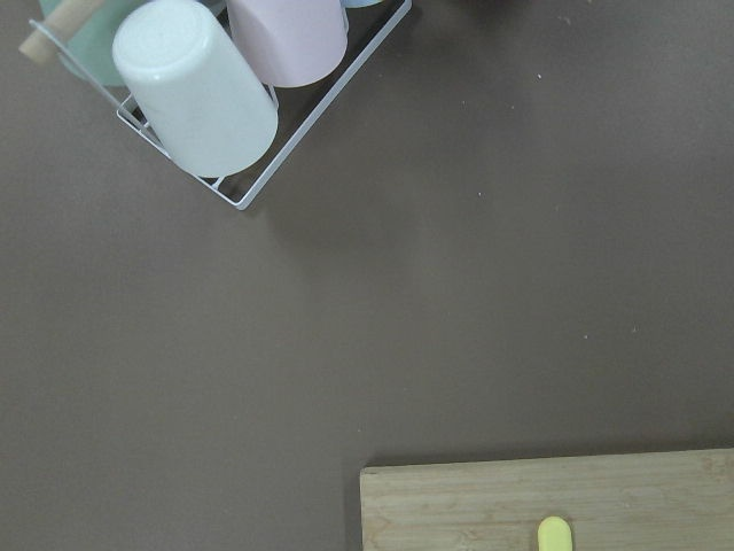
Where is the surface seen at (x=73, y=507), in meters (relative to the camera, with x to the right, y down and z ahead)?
(-0.215, 0.168, 0.389)

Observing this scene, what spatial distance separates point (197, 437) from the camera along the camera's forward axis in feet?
1.29

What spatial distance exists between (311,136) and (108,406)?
257mm

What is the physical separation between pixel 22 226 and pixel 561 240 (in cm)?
42.0

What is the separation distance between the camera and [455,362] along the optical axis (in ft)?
1.28

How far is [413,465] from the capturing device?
38.0 centimetres

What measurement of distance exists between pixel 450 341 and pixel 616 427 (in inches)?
5.15

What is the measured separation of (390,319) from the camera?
397 millimetres

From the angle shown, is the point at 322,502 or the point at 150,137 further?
the point at 150,137

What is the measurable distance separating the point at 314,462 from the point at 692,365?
28.0 centimetres

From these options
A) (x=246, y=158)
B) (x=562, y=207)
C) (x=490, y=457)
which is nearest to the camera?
(x=246, y=158)

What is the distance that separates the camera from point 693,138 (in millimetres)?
406

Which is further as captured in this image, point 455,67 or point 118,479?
point 455,67

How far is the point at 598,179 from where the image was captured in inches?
15.96

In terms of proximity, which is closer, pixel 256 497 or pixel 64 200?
pixel 256 497

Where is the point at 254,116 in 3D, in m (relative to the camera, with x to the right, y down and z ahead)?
(-0.068, -0.097, 0.319)

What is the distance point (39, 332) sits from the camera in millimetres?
409

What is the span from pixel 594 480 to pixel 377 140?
0.951 feet

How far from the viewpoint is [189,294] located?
16.06 inches

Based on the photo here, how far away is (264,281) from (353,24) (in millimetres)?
219

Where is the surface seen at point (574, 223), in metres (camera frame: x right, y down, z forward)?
(0.155, -0.042, 0.401)

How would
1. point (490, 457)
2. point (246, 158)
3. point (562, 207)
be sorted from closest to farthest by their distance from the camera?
point (246, 158), point (490, 457), point (562, 207)

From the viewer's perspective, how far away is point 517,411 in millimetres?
383
